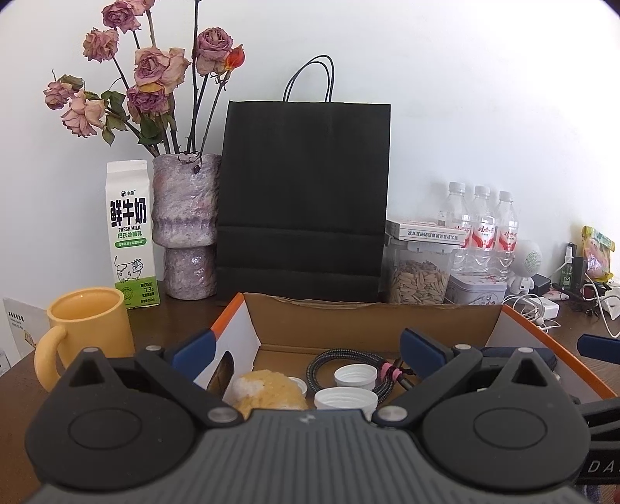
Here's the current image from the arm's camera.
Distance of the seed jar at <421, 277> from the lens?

around 42.7 cm

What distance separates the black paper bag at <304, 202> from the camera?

around 41.6 cm

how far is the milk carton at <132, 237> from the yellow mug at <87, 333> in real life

around 20.8 cm

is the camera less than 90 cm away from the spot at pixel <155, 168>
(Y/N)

Y

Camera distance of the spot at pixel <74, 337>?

around 19.5 cm

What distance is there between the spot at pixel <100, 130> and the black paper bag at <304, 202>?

around 51.4 cm

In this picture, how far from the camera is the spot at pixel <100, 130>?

around 48.2 cm

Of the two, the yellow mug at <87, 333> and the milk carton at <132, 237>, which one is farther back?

the milk carton

